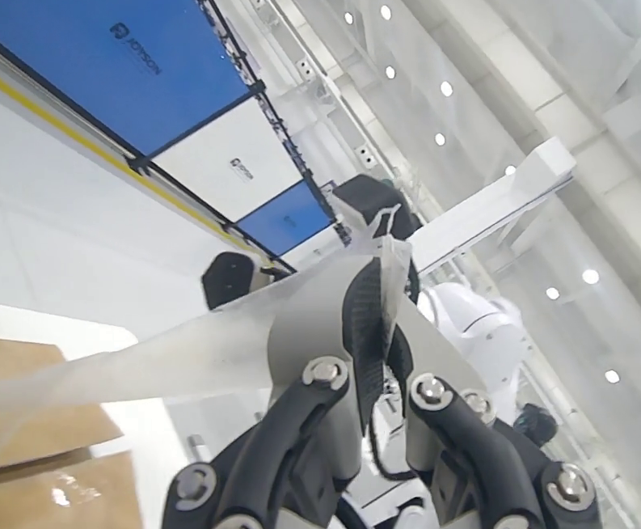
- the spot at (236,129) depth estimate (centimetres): 317.7
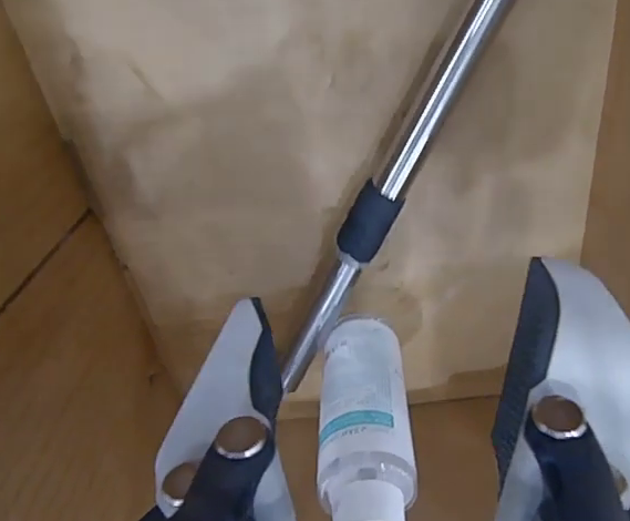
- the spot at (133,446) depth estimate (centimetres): 26.0
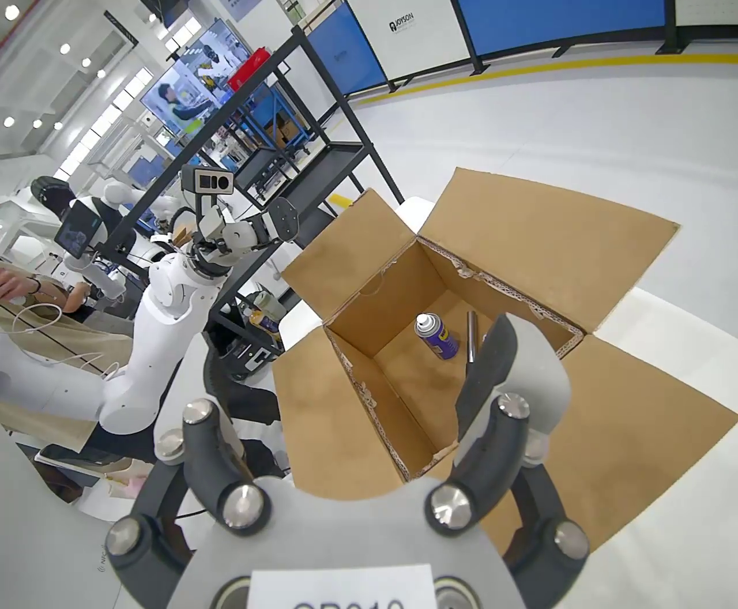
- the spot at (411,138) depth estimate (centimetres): 235.9
